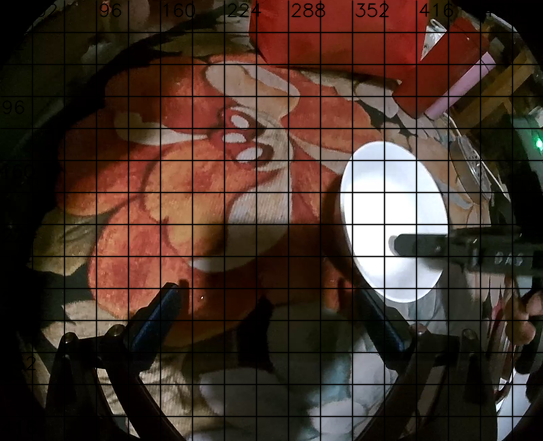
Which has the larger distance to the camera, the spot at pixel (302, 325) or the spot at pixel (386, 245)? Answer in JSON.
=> {"result": "spot at pixel (386, 245)"}
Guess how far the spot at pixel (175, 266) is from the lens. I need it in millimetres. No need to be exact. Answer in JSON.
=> {"result_mm": 121}
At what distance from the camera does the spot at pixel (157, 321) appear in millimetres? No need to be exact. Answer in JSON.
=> {"result_mm": 80}
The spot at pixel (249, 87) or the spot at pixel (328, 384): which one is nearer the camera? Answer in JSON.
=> {"result": "spot at pixel (328, 384)"}
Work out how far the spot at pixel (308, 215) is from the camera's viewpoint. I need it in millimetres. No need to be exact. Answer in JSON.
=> {"result_mm": 154}
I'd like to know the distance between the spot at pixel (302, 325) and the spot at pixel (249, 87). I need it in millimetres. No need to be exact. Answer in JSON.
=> {"result_mm": 222}
